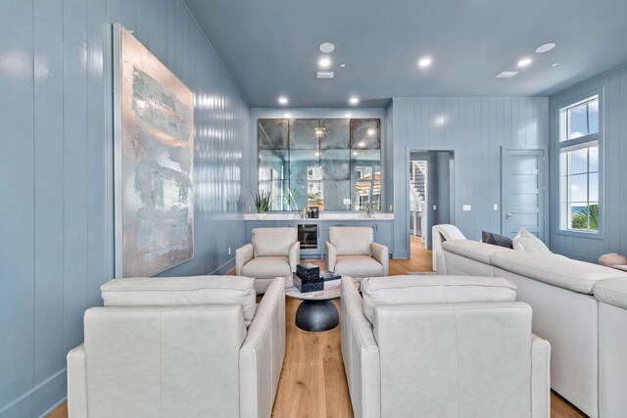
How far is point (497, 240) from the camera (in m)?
2.717
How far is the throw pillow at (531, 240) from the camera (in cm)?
224.2
